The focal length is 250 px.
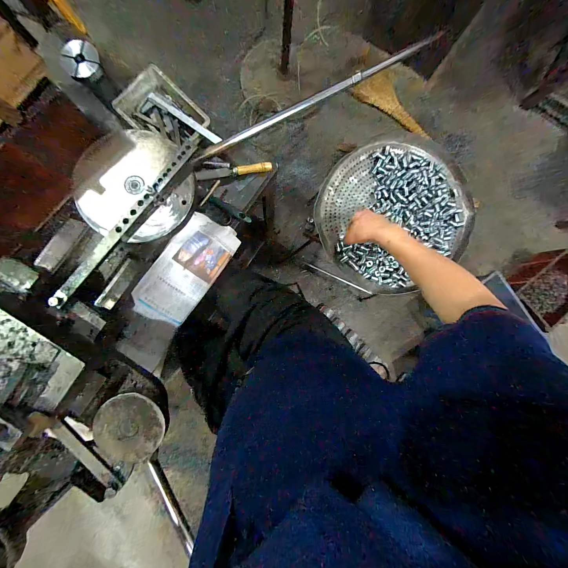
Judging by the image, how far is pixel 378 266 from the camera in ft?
1.95

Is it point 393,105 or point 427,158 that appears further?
point 393,105

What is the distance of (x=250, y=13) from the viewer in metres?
1.06

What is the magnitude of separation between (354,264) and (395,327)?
2.515 ft

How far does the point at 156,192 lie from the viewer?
399mm

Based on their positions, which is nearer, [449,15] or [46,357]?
[46,357]

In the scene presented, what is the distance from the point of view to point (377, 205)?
62.5cm

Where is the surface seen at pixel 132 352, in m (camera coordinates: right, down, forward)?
(-0.307, 0.138, 0.497)

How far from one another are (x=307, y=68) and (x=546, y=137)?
53.81 inches

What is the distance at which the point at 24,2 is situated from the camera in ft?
1.24

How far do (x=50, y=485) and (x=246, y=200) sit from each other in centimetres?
77.6

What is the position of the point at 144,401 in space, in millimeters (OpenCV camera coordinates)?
(-206, 173, 362)

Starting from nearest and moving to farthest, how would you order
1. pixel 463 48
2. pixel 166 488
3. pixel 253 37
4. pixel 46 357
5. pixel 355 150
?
pixel 46 357
pixel 166 488
pixel 355 150
pixel 253 37
pixel 463 48

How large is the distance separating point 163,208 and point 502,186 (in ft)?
6.58

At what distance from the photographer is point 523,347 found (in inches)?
9.89

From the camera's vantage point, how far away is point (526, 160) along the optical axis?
4.709 feet

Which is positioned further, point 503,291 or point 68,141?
point 503,291

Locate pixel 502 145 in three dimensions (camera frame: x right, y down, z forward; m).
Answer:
(1.391, -0.884, 1.566)

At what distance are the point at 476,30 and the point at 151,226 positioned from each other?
1.80 meters

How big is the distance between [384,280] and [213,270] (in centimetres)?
40.8

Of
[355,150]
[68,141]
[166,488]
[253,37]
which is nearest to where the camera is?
[166,488]

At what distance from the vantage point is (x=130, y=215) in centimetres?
39.2

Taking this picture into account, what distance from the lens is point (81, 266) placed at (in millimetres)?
384
